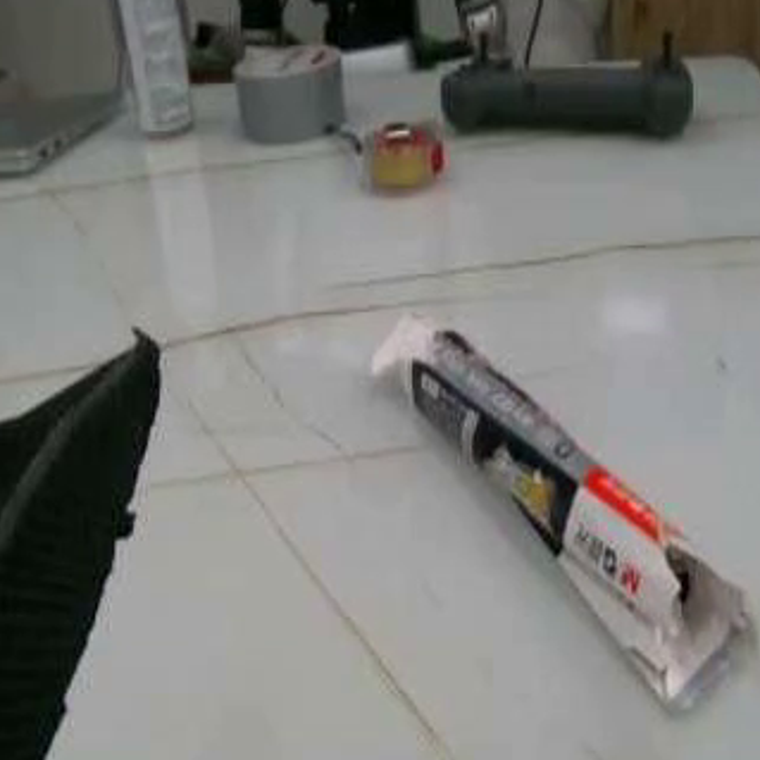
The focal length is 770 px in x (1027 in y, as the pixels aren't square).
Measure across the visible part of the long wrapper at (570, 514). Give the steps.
Real size: about 19.5 cm
Edges: (392, 336), (722, 666)
Apparent size = sqrt((722 - 392)^2 + (666 - 336)^2) = 467 px
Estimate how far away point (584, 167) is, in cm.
60.7
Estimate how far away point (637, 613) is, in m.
0.257
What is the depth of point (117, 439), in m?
0.101
